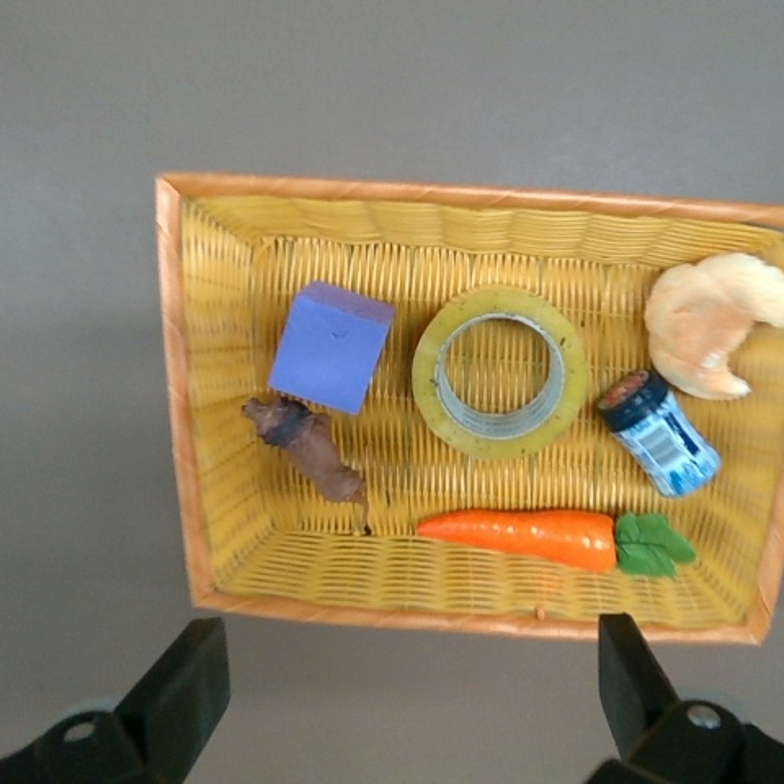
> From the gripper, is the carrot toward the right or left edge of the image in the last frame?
right
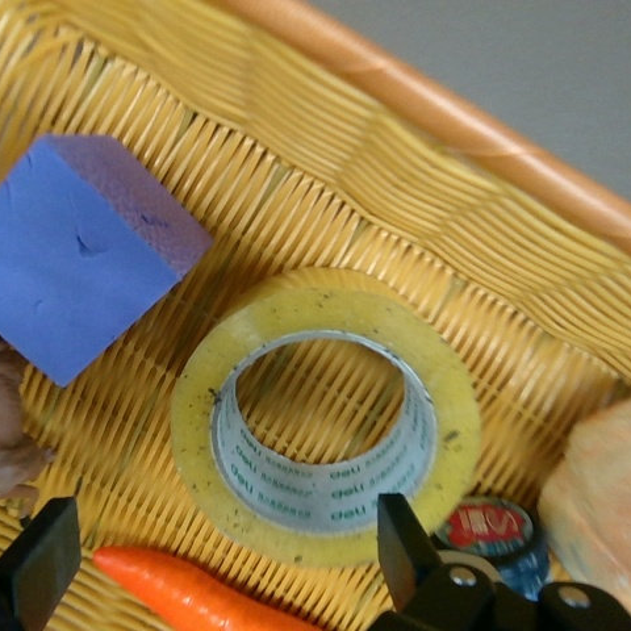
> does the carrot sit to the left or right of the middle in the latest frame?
left
